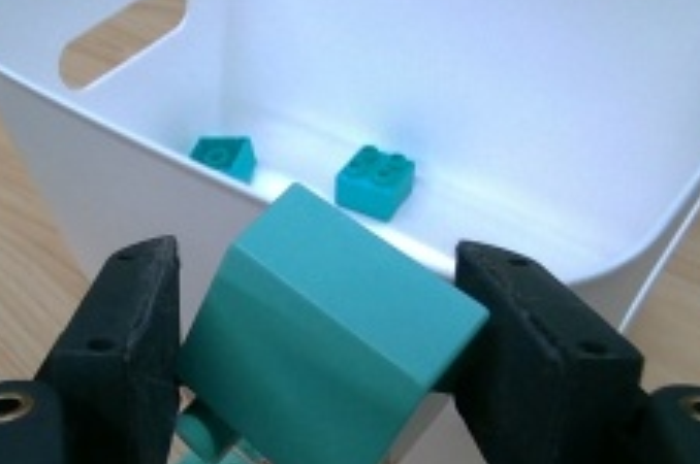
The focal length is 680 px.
Query: To put the teal block located at <332, 329> at the turquoise brick located at <224, 153>, which way in the frame must it move? Answer with up or down.
Result: Up.
Query: In terms of the image's left and right, which way does the turquoise brick located at <224, 153> go to reach the teal block located at <332, 329>?
Result: Right.
Query: Is the teal block located at <332, 329> supposed to come closer to the camera or go farther from the camera to get to the turquoise brick located at <224, 153>?
Result: Farther.
Query: Is the teal block located at <332, 329> skinnier than 4.5 centimetres? Return a boolean.
Result: True
